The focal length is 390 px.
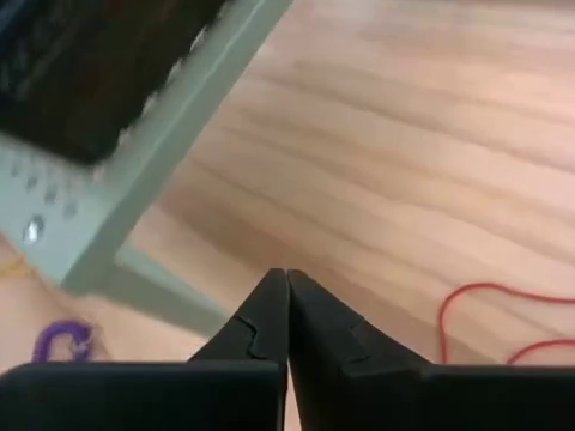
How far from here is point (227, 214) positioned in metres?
0.295

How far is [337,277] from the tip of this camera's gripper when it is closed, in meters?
0.144

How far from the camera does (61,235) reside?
0.126 m

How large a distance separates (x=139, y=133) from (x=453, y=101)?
0.222m

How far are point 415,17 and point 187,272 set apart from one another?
0.875 feet

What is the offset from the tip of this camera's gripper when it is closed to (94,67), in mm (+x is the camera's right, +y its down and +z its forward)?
(-58, -63, 0)

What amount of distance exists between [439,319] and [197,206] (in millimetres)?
190

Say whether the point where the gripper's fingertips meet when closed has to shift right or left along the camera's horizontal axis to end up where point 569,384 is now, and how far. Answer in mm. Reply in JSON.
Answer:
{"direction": "right", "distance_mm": 25}

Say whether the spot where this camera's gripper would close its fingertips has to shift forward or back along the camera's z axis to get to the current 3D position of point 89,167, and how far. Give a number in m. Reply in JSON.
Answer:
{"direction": "forward", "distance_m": 0.025}

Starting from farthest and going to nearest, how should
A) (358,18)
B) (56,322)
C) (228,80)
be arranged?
(358,18)
(56,322)
(228,80)

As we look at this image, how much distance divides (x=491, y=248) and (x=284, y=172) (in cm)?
14.4

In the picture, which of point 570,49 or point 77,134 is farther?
point 570,49

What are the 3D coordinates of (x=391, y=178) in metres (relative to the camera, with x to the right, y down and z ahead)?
(0.068, -0.024, 0.265)

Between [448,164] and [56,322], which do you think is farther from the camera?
[56,322]

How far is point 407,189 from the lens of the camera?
0.258 m

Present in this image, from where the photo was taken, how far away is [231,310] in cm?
26.2

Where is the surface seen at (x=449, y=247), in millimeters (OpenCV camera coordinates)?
(94, 19, 235)

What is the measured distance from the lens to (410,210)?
25.2 centimetres

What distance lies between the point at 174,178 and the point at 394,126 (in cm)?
18.1

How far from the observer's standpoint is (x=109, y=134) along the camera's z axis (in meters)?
0.128

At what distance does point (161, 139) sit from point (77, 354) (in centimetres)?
23.5

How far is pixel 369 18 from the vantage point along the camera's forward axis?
0.329 metres

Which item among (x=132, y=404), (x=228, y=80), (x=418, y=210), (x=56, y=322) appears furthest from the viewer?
(x=56, y=322)

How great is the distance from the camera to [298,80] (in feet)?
1.072

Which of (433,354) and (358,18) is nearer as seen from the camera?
(433,354)

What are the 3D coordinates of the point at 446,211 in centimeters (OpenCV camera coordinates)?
(9.6, -0.3, 24.5)

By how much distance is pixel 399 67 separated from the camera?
11.78 inches
